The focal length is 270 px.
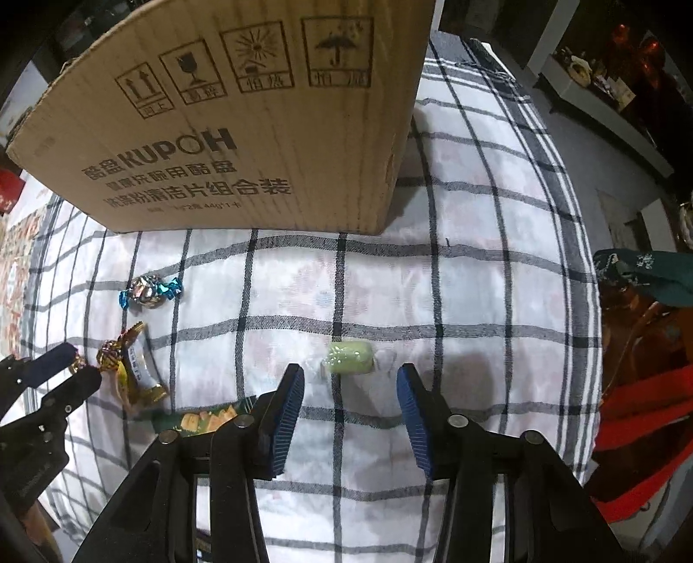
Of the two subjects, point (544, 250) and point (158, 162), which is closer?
point (158, 162)

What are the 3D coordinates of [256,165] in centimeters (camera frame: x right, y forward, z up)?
(-3.9, 9.5, 5.5)

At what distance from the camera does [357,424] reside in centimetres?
14.4

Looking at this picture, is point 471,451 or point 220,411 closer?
point 471,451

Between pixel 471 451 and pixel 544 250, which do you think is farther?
pixel 544 250

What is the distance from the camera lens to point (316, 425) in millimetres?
144

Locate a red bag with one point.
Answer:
(641, 433)

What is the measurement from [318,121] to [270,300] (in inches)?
4.40

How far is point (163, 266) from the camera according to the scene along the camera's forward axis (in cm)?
16.4

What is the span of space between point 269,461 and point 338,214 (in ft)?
0.39

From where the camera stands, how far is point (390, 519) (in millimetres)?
130

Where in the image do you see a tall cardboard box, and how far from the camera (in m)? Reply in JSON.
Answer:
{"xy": [242, 130], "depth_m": 0.074}

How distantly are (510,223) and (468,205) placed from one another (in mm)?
36

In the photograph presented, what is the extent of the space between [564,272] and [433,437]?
0.18 m

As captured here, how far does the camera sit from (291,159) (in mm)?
91

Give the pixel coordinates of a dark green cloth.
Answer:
(649, 273)

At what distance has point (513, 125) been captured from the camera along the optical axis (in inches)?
7.61

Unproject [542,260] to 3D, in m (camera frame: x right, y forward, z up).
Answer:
(0.144, 0.163, 0.028)

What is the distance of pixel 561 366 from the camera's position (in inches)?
5.80

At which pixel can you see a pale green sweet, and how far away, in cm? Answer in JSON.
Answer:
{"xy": [350, 357], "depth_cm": 14.6}

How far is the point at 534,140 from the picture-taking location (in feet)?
0.62
